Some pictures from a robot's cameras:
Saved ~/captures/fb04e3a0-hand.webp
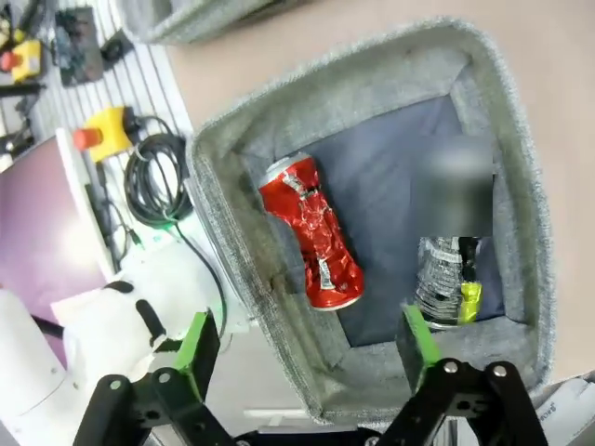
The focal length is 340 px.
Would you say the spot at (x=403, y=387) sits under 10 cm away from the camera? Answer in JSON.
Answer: {"result": false}
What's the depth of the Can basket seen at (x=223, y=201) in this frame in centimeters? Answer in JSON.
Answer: {"result_cm": 25.0}
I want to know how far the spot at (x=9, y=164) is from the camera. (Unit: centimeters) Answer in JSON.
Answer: {"result_cm": 51.2}
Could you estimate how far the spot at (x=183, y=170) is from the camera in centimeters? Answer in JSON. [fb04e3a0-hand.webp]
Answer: {"result_cm": 47.1}
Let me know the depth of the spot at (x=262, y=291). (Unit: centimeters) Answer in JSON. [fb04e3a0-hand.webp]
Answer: {"result_cm": 26.6}
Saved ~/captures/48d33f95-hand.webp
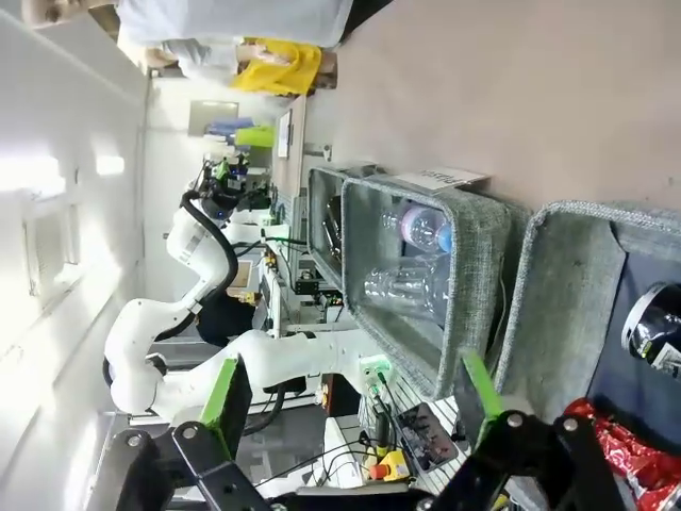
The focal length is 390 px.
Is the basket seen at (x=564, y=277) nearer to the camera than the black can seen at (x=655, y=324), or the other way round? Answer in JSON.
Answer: {"result": "black can"}
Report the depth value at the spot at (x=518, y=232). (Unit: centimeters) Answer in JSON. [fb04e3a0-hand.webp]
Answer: {"result_cm": 23.5}
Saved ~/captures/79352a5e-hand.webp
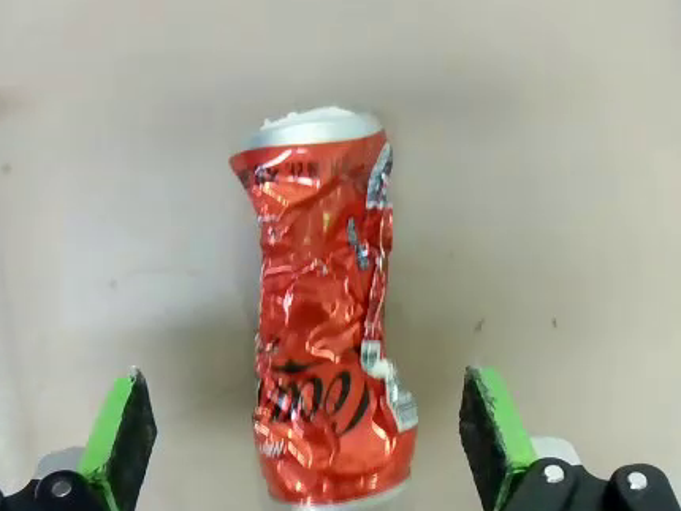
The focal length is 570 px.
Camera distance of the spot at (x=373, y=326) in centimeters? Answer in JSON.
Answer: {"result_cm": 18.7}
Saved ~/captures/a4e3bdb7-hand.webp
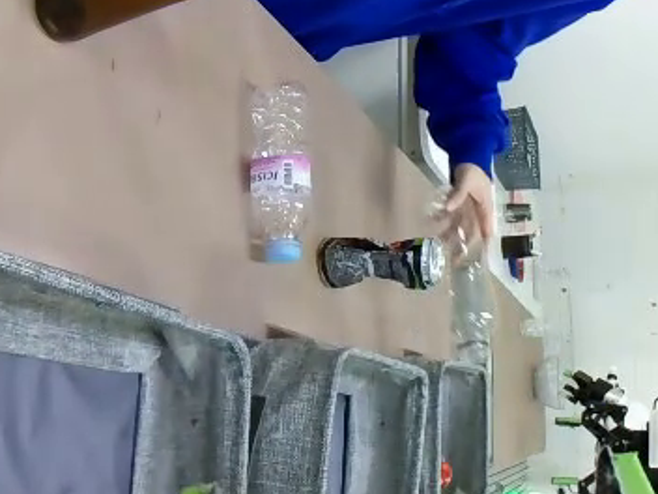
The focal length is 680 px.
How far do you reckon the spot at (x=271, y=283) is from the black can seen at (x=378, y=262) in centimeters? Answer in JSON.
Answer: {"result_cm": 14.0}
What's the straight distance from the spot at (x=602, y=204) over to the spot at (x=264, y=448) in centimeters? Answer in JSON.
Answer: {"result_cm": 332.3}
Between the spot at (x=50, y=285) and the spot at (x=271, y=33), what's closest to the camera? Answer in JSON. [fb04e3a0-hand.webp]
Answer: {"result": "spot at (x=271, y=33)"}
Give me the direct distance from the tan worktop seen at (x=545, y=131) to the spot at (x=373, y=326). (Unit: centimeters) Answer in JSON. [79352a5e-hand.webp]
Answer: {"result_cm": 11.1}
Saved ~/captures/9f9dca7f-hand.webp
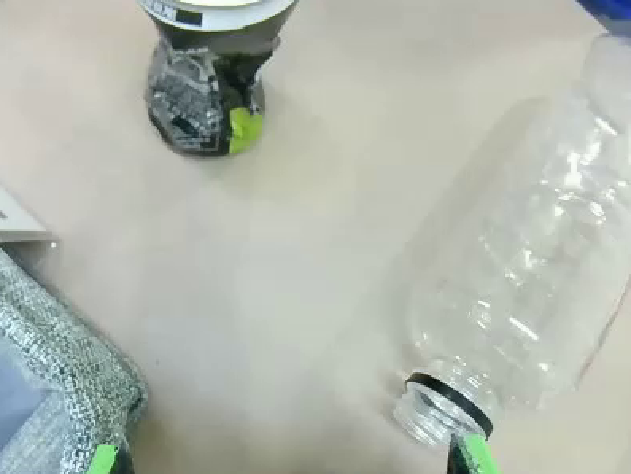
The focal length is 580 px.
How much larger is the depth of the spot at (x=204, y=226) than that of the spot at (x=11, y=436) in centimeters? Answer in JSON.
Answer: {"result_cm": 5.0}
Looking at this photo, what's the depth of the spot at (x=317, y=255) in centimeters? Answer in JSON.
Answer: {"result_cm": 26.8}
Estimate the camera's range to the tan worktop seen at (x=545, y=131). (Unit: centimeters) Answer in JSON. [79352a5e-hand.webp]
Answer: {"result_cm": 22.4}
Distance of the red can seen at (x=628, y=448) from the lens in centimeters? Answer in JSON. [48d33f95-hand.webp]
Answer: {"result_cm": 18.8}
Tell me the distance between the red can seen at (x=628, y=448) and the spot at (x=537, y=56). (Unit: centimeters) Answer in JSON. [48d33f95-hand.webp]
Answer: {"result_cm": 36.3}
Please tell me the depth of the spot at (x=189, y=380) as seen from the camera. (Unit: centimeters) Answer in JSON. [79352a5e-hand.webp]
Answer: {"result_cm": 21.3}
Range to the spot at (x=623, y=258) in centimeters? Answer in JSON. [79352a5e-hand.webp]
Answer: {"result_cm": 23.3}
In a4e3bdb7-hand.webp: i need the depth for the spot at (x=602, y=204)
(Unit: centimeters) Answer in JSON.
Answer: {"result_cm": 342.7}
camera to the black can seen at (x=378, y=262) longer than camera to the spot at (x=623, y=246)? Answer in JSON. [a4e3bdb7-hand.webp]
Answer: {"result": false}
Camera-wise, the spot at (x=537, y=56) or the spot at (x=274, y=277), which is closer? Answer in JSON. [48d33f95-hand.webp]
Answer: {"result": "spot at (x=537, y=56)"}
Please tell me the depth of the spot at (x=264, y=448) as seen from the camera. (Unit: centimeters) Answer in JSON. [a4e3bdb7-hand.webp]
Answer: {"result_cm": 49.3}
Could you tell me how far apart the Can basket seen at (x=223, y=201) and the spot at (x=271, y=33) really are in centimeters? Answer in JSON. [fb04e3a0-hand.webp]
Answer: {"result_cm": 15.6}
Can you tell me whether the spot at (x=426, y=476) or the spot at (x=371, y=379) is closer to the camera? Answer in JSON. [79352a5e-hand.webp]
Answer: {"result": "spot at (x=371, y=379)"}
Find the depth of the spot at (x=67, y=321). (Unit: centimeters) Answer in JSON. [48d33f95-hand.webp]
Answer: {"result_cm": 261.1}
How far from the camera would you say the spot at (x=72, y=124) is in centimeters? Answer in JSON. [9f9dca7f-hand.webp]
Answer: {"result_cm": 25.8}
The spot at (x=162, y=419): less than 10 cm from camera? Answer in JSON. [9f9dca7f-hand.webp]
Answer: {"result": false}
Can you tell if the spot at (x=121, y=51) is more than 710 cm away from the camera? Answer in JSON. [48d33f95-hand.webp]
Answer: {"result": false}
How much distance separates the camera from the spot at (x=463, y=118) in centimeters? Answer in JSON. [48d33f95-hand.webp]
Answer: {"result_cm": 46.1}
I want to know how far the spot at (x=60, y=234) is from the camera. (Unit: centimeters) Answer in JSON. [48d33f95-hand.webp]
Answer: {"result_cm": 257.1}
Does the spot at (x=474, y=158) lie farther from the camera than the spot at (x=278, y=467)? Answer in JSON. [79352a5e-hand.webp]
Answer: {"result": true}
